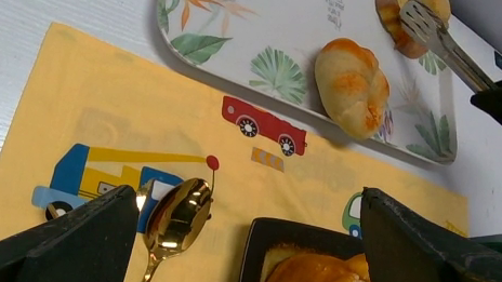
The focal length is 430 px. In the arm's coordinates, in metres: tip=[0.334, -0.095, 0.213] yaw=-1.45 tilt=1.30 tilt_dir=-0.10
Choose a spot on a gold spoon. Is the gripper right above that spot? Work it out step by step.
Gold spoon: pixel (177, 219)
Going straight down, the gripper lands at: (86, 247)
Offset right in the picture ≈ 0.052 m
Offset up in the picture ≈ 0.020 m
Picture right, in the arm's axes = (cos(yaw), sin(yaw)) = (cos(-1.45), sin(-1.45)) = (0.121, -0.993)
Picture up, in the arm's axes = (-sin(yaw), cos(yaw)) = (0.993, 0.121)
Move = offset right × picture right + offset up × picture up = 0.052 × (0.121, -0.993) + 0.020 × (0.993, 0.121) = (0.026, -0.049) m
New position = tip + move = (0.334, -0.095) + (0.026, -0.049) = (0.360, -0.144) m
Distance to move = √(0.026² + (-0.049)²) = 0.055 m
Lined up (within 0.02 m)? 0.055 ≥ 0.02, so no
